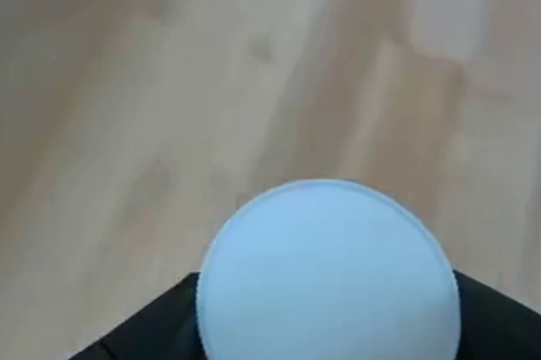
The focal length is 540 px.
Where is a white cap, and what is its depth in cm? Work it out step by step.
Position in the image: (326, 296)
Edges: (198, 311), (458, 311)
Size in the image = 458 − 198 = 260 px
Real size ≈ 4.4 cm
Distance = focal length × real size ÷ size in the image = 540 × 4.4 ÷ 260 = 9.1 cm
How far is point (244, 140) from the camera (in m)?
0.251
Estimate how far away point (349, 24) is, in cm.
27.8
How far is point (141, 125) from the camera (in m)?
0.253
